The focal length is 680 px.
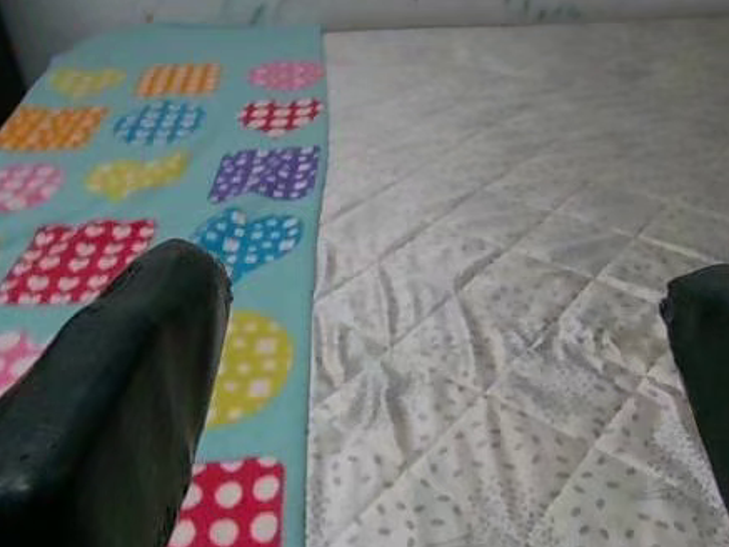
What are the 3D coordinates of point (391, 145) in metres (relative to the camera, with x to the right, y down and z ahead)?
(0.038, -0.178, 0.946)

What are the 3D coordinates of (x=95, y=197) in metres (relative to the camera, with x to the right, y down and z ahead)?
(-0.326, -0.093, 0.841)

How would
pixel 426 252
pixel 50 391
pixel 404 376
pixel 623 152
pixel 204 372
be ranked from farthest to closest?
pixel 623 152 > pixel 426 252 > pixel 404 376 > pixel 204 372 > pixel 50 391

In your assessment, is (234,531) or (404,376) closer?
(234,531)

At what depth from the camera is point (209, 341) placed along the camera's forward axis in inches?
3.73

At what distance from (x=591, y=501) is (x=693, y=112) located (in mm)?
749

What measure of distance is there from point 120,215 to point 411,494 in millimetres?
502

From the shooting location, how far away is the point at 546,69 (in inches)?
46.20

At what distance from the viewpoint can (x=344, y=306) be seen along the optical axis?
2.190 ft

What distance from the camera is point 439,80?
114.2cm

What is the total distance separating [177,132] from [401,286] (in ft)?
1.563

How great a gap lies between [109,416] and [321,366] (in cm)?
54.2

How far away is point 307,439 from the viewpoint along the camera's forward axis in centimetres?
53.4

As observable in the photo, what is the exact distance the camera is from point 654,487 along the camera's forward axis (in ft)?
1.587

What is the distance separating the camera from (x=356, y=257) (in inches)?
28.81

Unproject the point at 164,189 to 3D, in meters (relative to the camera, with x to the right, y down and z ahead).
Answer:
(-0.248, -0.105, 0.857)

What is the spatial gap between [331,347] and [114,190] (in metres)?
0.404

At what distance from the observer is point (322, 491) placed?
0.499 m

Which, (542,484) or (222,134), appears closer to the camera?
(542,484)

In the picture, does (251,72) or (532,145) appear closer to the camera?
(532,145)

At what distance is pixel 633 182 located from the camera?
0.838 metres

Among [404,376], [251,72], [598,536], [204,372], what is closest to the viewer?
[204,372]

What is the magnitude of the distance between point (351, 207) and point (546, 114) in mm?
393
